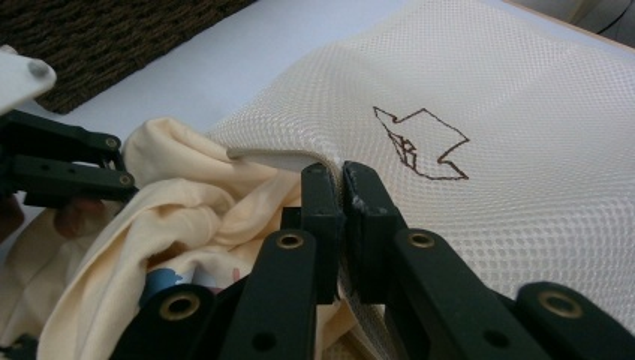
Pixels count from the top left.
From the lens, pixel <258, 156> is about 15.9 centimeters away.
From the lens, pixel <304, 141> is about 13.6 centimeters away.
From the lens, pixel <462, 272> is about 6.2 centimeters away.
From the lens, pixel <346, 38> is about 30.7 centimeters away.
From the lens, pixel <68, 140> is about 17.6 centimeters away.
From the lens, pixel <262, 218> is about 17.8 centimeters away.
